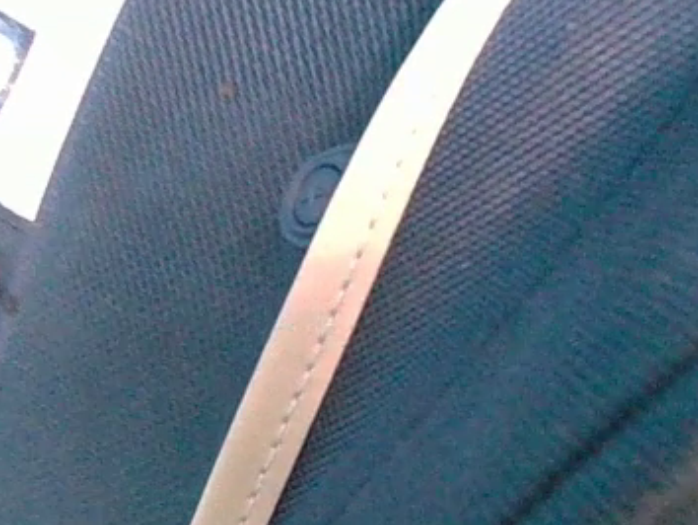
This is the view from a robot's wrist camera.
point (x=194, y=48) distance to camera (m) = 0.119
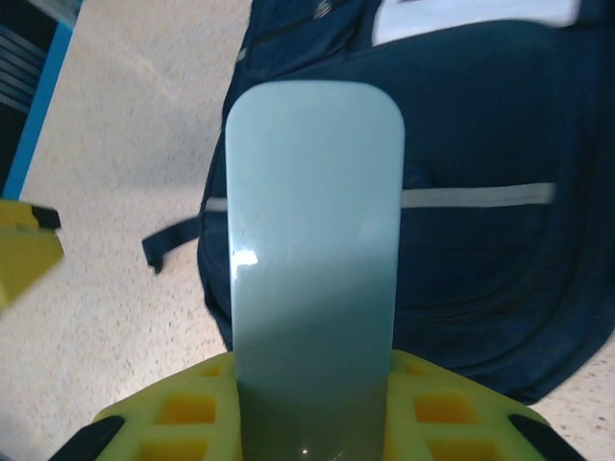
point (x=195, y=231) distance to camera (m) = 0.401
